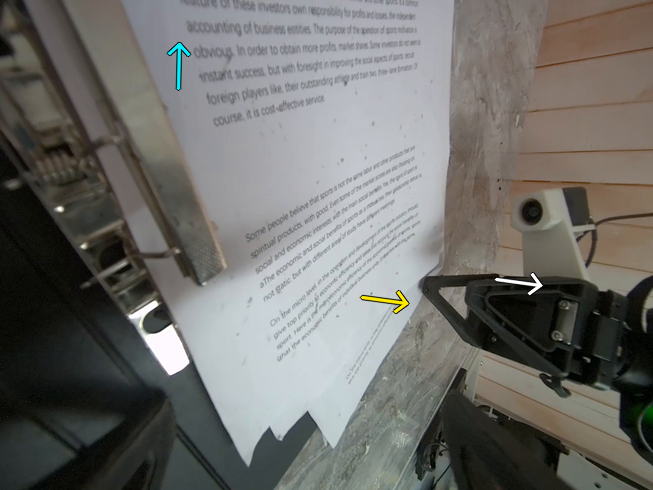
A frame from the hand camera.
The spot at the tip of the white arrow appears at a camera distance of 21.2 centimetres.
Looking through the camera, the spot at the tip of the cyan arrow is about 7.5 centimetres away.
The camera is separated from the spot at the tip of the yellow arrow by 24.5 centimetres.
